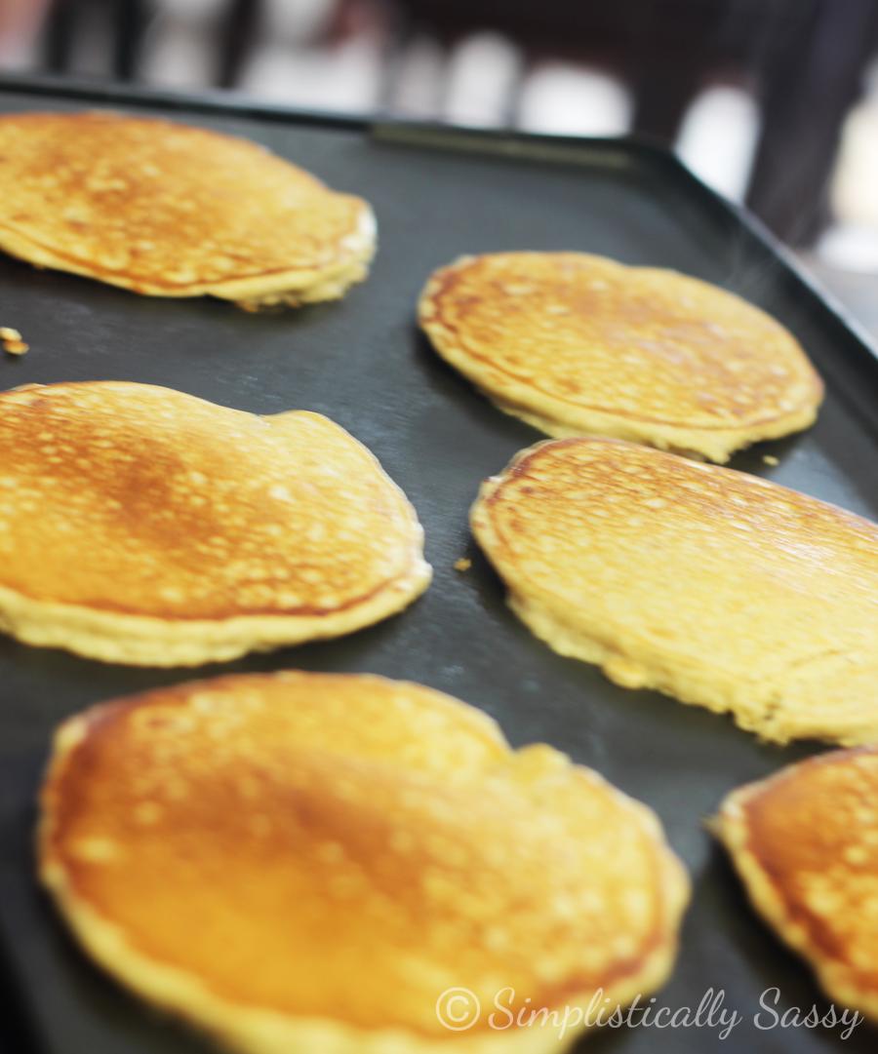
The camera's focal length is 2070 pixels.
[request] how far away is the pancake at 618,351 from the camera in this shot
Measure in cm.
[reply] 55.6 centimetres
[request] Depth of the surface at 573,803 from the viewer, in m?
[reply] 0.414 metres
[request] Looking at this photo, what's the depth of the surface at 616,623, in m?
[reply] 0.457 metres
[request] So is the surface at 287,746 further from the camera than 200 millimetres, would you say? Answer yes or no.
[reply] yes
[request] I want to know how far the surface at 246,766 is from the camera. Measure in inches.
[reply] 15.8 inches
